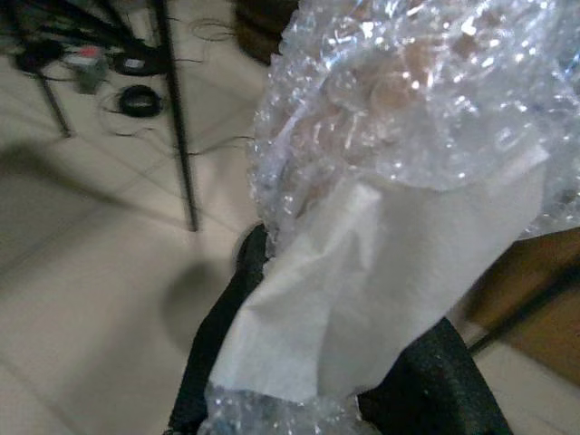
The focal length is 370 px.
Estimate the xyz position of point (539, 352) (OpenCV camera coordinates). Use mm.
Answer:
(573, 322, 848)

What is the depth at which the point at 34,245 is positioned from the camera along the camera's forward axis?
914 mm

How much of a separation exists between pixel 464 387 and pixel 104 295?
932 mm

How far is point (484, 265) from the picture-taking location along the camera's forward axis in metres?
0.066

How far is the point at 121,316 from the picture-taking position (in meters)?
0.825

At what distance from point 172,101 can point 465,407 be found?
739 millimetres

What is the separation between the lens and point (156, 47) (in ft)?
2.045

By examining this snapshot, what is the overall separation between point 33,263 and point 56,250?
0.056m

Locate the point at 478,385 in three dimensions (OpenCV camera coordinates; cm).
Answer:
(3.1, 2.8, 6.0)

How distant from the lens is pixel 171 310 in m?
0.842

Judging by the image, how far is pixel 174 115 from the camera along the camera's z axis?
0.729 metres

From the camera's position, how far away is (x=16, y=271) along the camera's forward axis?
2.857 feet

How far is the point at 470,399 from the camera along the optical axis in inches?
2.22

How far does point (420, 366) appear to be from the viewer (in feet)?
0.202

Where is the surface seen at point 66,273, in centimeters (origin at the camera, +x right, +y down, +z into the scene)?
(-53.9, 14.5, 87.7)

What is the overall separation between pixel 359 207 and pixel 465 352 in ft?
0.105
